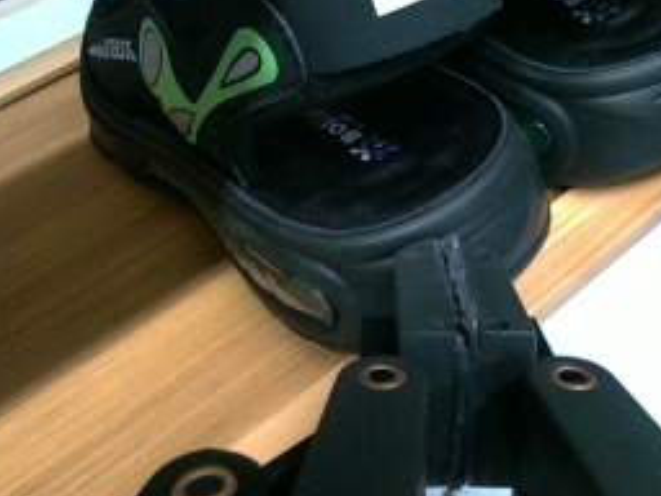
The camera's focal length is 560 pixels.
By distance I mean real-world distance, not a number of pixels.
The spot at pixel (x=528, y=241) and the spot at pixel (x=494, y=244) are 1.8 centimetres apart.
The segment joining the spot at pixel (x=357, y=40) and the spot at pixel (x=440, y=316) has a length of 5.1 centimetres.
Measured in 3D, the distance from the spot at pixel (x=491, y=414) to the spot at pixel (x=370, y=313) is 3.2 centimetres.
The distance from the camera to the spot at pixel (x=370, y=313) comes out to 9.8 centimetres.
